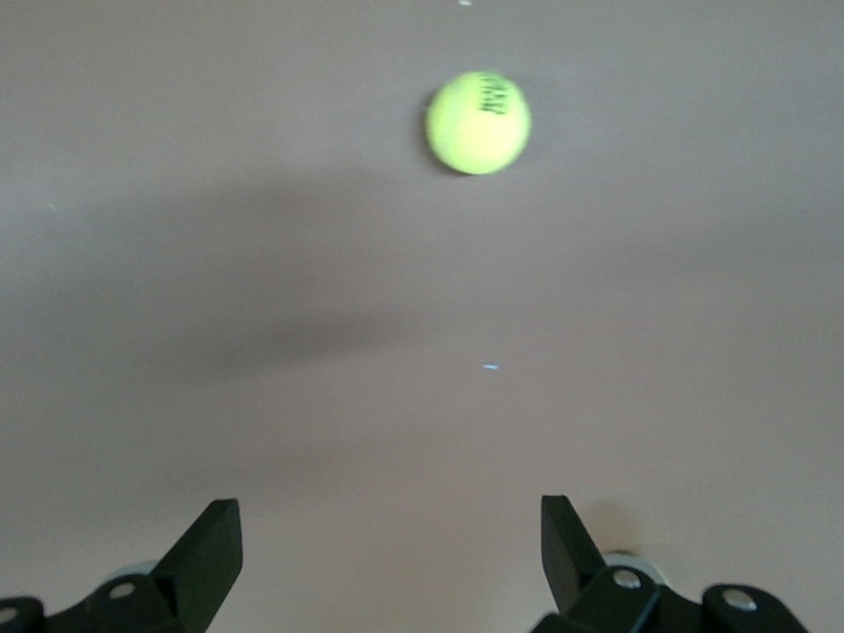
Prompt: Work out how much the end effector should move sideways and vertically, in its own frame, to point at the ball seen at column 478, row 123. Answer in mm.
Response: 47 millimeters right, then 166 millimeters up.

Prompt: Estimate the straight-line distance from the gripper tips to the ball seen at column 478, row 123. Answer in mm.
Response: 255 millimeters.

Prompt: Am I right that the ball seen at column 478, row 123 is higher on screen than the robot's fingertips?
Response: Yes.

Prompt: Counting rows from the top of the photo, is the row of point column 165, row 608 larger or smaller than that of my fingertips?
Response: Larger.

